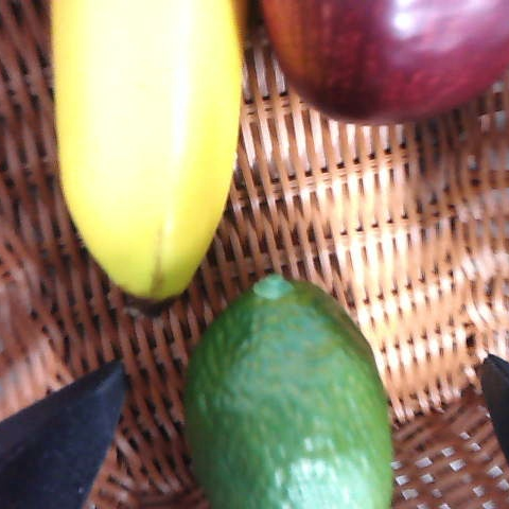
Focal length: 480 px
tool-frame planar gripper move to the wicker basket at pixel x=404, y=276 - right 3.3 centimeters; up 0.6 centimeters
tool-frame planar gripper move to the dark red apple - right 1.8 centimeters; up 7.6 centimeters
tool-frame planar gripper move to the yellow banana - left 3.5 centimeters; up 5.8 centimeters
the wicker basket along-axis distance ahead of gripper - 4.7 centimeters
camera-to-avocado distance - 10.9 centimeters
